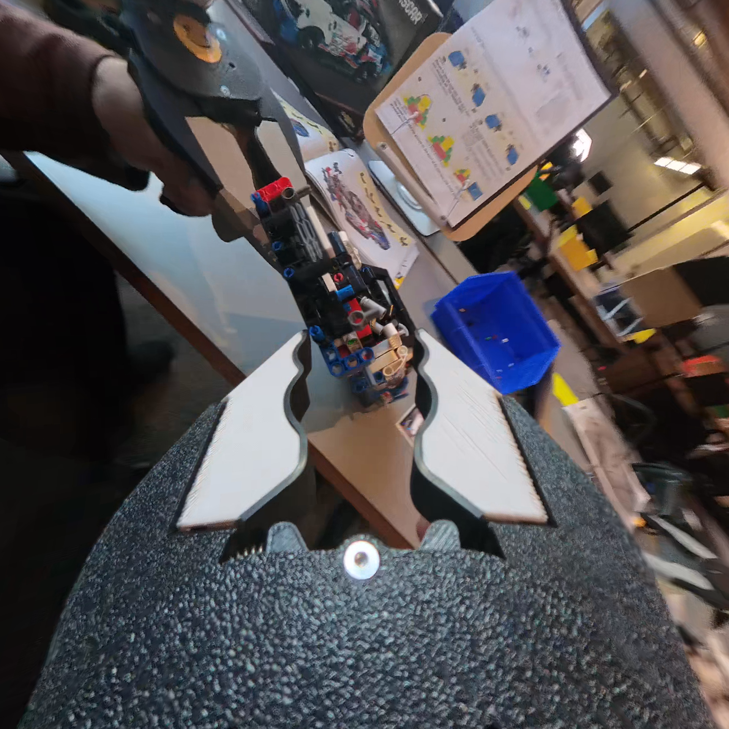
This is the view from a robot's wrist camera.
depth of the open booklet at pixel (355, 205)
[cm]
56.8
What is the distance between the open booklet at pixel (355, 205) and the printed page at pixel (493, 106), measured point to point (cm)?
36.0
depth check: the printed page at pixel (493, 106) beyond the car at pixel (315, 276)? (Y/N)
Y
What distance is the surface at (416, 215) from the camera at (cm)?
76.7
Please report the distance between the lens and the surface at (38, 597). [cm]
22.7
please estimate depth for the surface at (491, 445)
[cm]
7.8
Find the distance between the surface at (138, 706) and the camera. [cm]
3.8
